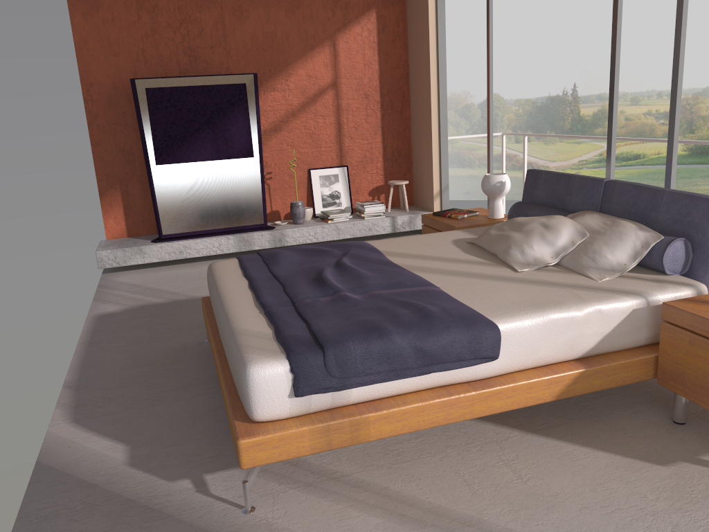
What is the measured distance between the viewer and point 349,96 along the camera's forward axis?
688cm

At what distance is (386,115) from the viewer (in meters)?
7.05

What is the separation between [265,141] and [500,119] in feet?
57.8

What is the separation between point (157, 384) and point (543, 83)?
21.1 m

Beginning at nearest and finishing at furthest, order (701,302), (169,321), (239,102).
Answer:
1. (701,302)
2. (169,321)
3. (239,102)

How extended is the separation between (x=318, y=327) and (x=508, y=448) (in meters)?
0.99

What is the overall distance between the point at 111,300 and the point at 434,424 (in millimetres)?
3617

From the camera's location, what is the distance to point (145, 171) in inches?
253

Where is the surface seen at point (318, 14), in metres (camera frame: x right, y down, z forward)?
(-0.39, -2.70, 6.58)

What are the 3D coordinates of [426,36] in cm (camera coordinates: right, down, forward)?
(76, -242, 648)

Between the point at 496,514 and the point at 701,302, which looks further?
the point at 701,302

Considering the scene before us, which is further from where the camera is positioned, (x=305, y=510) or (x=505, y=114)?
(x=505, y=114)

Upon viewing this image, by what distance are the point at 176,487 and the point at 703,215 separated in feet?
9.02

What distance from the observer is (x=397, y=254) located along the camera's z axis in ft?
12.5

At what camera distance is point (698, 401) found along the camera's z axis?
101 inches

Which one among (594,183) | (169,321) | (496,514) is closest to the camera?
(496,514)

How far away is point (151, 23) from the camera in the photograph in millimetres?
6120

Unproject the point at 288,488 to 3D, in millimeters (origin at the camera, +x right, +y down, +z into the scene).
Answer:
(-267, 897, 2483)

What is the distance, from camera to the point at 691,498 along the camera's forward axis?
2272 millimetres

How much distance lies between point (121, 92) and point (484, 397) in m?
5.17

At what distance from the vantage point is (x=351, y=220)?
21.9ft

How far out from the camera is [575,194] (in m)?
3.93

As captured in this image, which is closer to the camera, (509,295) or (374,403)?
(374,403)
